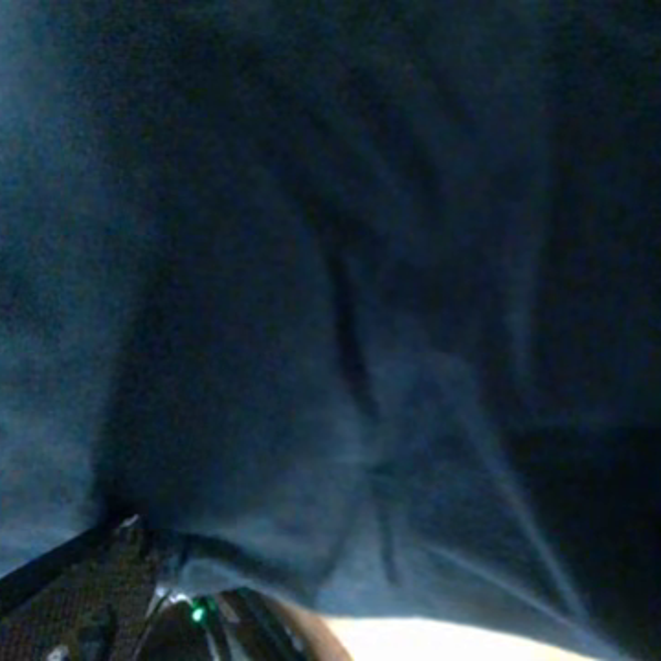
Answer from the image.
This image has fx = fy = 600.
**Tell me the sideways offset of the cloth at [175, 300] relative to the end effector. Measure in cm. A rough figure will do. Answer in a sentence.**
The side offset from the fingertips to the cloth works out to 4 cm to the left.

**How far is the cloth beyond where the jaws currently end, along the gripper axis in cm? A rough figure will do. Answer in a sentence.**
Along the gripper's pointing direction, the cloth lies ahead of the fingertips by 3 cm.

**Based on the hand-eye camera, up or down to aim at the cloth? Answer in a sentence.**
For the fingers to point right at the cloth, the wrist-cam view says move up.

